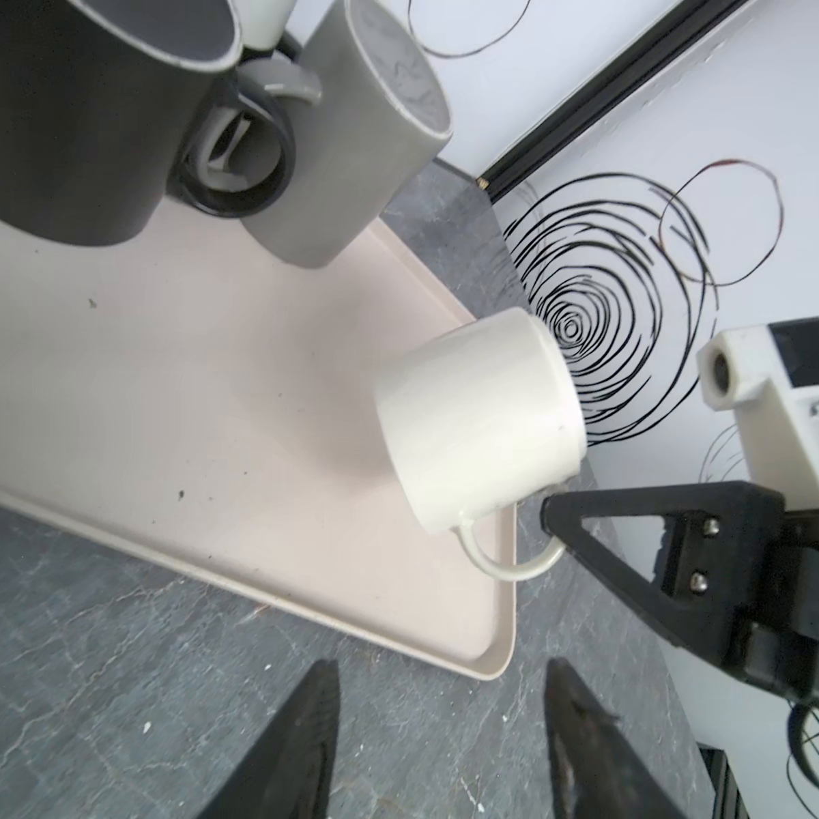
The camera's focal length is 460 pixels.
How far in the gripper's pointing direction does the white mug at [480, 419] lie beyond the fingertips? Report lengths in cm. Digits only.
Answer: 9.7
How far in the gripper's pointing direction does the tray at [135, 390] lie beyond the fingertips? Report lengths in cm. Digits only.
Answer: 11.7
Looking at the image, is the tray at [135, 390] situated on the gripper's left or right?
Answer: left
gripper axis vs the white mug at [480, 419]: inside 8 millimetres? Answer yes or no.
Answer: No.
